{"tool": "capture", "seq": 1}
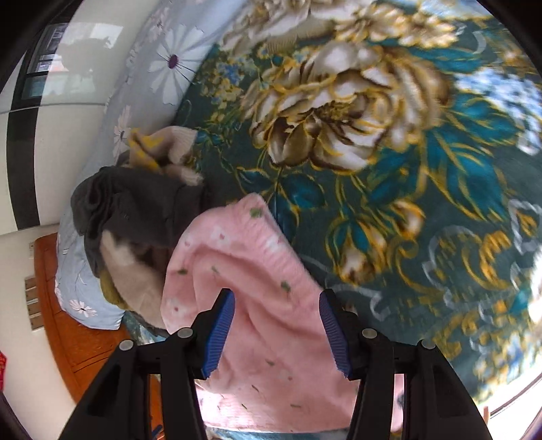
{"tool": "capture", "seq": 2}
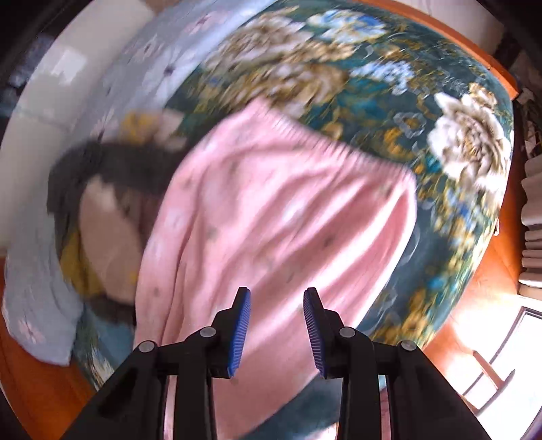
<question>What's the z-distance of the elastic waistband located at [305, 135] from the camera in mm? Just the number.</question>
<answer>311</answer>
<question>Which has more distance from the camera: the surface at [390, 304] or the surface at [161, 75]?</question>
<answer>surface at [161, 75]</answer>
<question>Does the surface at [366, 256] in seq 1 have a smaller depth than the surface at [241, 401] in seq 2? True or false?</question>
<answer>true</answer>
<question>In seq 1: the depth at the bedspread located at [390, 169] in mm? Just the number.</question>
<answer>164</answer>
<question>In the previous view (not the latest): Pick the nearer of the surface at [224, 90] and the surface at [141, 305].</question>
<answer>surface at [224, 90]</answer>
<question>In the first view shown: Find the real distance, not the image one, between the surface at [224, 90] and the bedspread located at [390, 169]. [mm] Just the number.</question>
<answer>263</answer>
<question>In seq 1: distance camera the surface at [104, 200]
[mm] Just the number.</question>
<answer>274</answer>
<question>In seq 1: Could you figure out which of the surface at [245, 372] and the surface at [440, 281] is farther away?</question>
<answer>surface at [245, 372]</answer>
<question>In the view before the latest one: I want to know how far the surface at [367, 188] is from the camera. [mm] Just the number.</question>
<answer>179</answer>
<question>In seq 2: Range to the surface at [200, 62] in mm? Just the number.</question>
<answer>378</answer>
